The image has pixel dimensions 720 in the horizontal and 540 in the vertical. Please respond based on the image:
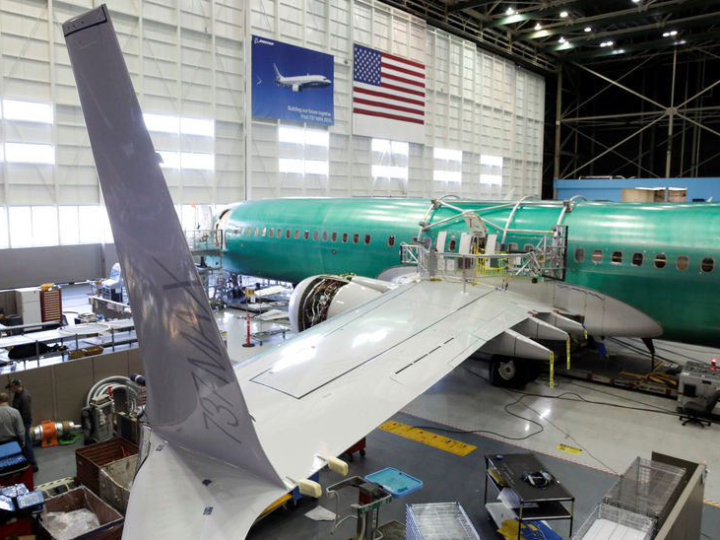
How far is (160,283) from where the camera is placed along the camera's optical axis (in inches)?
152

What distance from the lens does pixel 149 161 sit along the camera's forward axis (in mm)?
3635

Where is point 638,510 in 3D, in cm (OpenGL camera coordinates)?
(272, -235, -552)

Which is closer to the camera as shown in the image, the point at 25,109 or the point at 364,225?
the point at 364,225

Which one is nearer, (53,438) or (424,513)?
(424,513)

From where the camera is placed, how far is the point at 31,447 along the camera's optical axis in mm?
9602

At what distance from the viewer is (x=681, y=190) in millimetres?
19593

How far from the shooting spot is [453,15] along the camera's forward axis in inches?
1673

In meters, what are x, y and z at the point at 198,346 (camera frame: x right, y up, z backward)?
(-1.12, -0.53, -3.91)

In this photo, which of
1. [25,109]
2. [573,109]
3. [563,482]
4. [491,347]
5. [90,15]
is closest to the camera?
[90,15]

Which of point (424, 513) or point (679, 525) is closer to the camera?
point (679, 525)

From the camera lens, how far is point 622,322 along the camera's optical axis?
14.1 m

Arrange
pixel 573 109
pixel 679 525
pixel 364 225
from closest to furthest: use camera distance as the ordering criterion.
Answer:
1. pixel 679 525
2. pixel 364 225
3. pixel 573 109

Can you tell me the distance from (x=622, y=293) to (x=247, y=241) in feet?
48.2

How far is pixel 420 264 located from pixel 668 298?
19.5 feet

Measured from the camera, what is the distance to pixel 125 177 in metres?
3.70

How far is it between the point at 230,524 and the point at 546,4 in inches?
1731

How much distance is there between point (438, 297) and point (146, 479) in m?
8.90

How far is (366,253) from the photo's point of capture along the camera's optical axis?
751 inches

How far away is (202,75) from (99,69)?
26.7m

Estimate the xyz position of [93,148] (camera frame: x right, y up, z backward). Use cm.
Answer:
(-179, 81, -377)

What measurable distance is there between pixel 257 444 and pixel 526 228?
13.0 metres

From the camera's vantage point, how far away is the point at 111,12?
24628 mm
